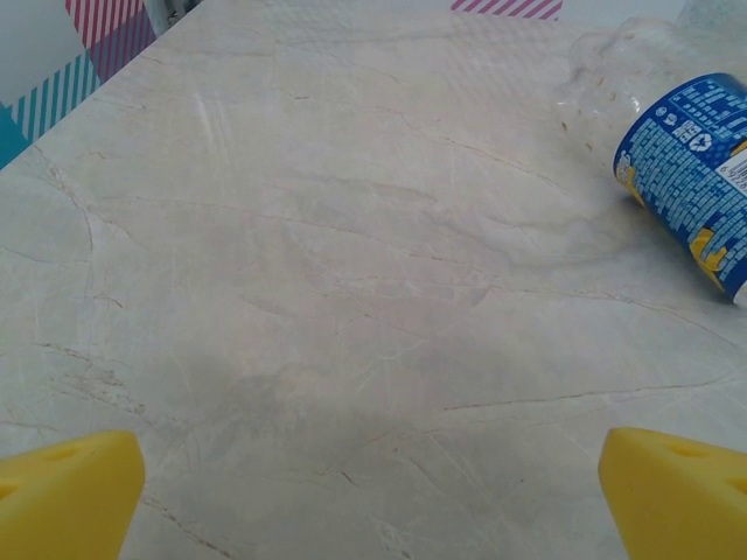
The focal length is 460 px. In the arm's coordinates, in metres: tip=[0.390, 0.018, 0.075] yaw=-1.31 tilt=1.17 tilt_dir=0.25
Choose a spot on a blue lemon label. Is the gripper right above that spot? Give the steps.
Blue lemon label: pixel (681, 160)
Where the gripper would land: (365, 525)
Gap right in the picture ≈ 0.122 m
Gap up in the picture ≈ 0.117 m
Picture right, in the arm's axes = (cos(yaw), sin(yaw)) = (cos(-1.31), sin(-1.31)) = (0.258, -0.966)
Picture up, in the arm's axes = (-sin(yaw), cos(yaw)) = (0.966, 0.258)
Move = gap right × picture right + gap up × picture up = 0.122 × (0.258, -0.966) + 0.117 × (0.966, 0.258) = (0.144, -0.088) m
New position = tip + move = (0.390, 0.018) + (0.144, -0.088) = (0.534, -0.070) m
Length of the move = √(0.144² + (-0.088)²) = 0.169 m
Lined up (within 0.02 m)? 0.169 ≥ 0.02, so no
